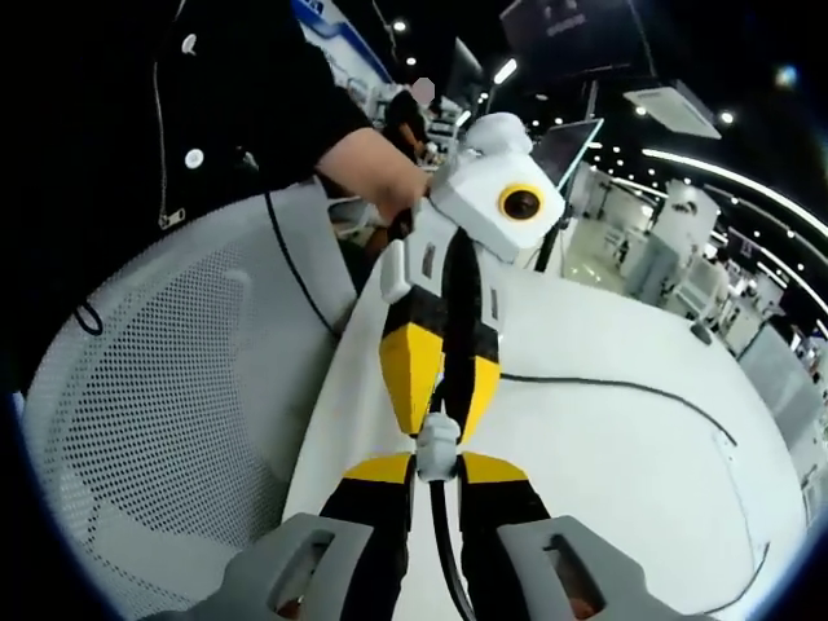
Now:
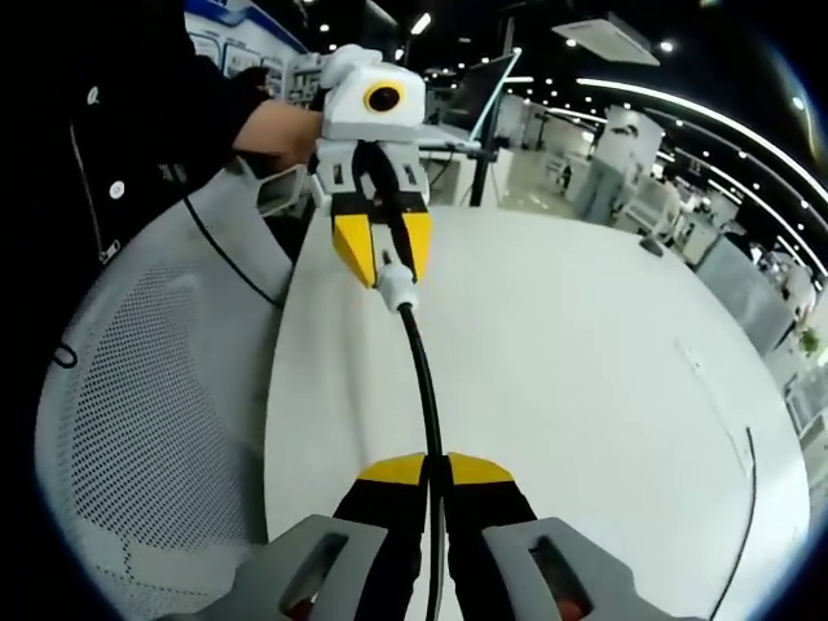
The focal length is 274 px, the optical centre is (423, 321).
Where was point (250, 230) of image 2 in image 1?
[320, 247]
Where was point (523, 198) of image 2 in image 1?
[577, 267]
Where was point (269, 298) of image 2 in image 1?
[326, 322]
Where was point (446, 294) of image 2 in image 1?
[506, 357]
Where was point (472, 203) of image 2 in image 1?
[537, 268]
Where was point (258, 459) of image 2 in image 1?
[277, 479]
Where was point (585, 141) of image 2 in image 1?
[644, 215]
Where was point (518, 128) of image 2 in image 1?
[582, 196]
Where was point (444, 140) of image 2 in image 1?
hidden
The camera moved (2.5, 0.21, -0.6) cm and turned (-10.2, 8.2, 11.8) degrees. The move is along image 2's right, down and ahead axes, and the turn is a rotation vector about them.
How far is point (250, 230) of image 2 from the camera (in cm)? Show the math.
In image 1: (320, 247)
Lens distortion: too large to triangulate
Depth by eye ≈ 28.0 cm
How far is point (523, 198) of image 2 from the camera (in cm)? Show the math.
In image 1: (577, 267)
Lens distortion: too large to triangulate
Depth by eye ≈ 295.8 cm
